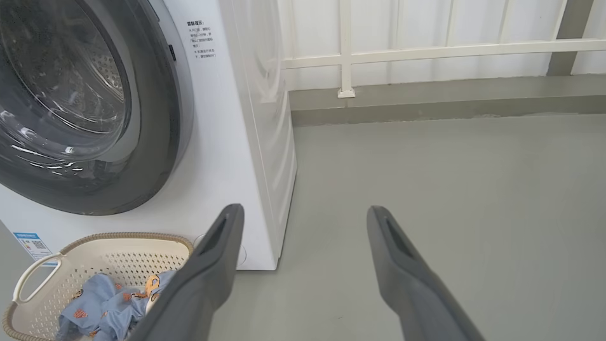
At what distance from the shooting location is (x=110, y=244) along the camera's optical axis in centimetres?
60.5

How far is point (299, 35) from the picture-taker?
3.822ft

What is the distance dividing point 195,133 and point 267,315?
342mm

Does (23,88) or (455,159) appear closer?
(23,88)

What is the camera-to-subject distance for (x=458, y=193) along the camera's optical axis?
792mm

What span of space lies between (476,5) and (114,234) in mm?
1256

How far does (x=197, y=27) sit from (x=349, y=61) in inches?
34.22

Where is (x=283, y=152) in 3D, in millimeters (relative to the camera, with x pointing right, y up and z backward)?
(-46, 42, -727)

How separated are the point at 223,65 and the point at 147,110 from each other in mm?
121

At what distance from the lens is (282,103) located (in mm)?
728

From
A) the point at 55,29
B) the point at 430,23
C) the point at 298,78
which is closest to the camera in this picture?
the point at 55,29

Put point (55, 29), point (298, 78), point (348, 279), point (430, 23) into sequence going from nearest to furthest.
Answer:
point (55, 29), point (348, 279), point (430, 23), point (298, 78)

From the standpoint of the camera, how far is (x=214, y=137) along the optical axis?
1.531 feet

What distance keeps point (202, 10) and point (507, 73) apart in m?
1.27

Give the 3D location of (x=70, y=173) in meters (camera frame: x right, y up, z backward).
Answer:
(-0.377, -0.004, -0.494)

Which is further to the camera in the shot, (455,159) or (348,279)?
(455,159)

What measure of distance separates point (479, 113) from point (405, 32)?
392mm

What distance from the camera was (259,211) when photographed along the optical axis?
53.9 centimetres

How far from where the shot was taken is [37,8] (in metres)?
0.43

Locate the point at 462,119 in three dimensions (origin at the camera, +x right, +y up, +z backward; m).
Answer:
(0.565, 0.184, -1.133)

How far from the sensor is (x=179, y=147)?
430 millimetres

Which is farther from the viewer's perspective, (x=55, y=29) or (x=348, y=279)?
(x=348, y=279)

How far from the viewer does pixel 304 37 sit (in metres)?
1.17
